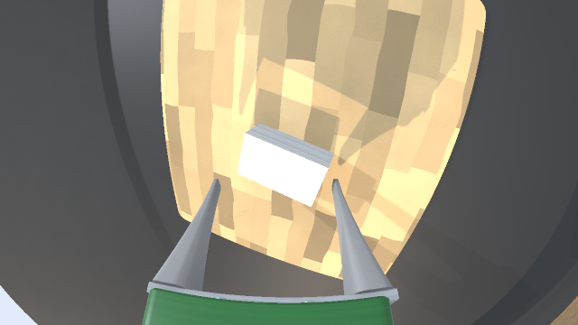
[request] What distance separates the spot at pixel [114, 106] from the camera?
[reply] 8.9 in
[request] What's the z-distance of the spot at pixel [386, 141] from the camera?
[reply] 5.4 in
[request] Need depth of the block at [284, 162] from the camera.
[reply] 5.7 in
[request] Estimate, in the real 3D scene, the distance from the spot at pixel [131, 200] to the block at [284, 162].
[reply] 22.3 in
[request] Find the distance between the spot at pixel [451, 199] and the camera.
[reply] 5.5 in
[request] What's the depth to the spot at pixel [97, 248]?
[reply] 15.6 in
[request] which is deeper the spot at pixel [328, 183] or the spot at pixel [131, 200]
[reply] the spot at pixel [131, 200]
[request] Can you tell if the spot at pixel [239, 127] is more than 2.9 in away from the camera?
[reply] yes
